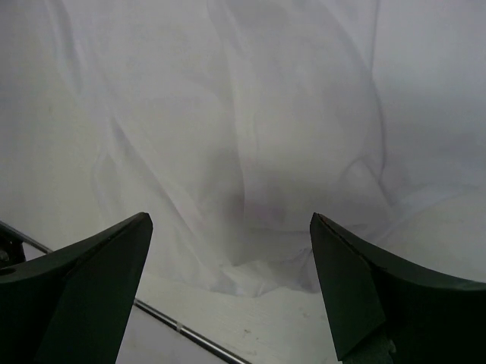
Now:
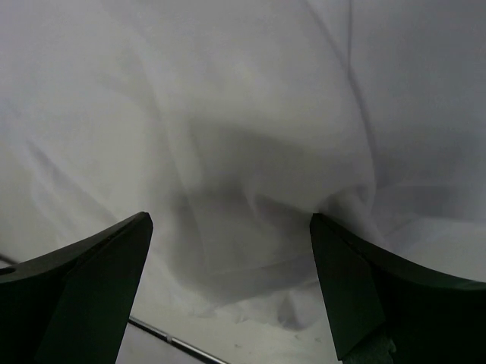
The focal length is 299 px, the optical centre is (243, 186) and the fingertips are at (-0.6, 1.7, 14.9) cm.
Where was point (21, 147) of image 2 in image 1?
[104, 124]
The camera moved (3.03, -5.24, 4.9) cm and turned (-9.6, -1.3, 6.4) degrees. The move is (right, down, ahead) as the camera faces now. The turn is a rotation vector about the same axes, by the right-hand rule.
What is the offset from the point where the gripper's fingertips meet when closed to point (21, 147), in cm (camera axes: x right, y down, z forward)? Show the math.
Match in image 1: (104, 124)
Lens distortion: small
Corrected for the turn = (104, 124) rotated by (9.6, 1.3, -6.4) degrees = (97, 87)
Disparity in x = 97 − 21 = 76 px
Pixels from centre = 97 − 243 = -146 px
Depth = (focal length × move right − pixels from centre × move ahead) ÷ disparity = (299 × 3.03 − (-146) × 4.9) ÷ 76 = (905.97 − (-715.4)) ÷ 76 = 1621.37 ÷ 76 = 21.3 cm
Right of the camera ≈ -16.1 cm
Down from the camera ≈ -2.8 cm
From the fingertips = (right, down, depth) − fingertips = (-16.1, -2.8, 21.3) − (-0.6, 1.7, 14.9) = (-15.5, -4.5, 6.4) cm
Between the fingers? no
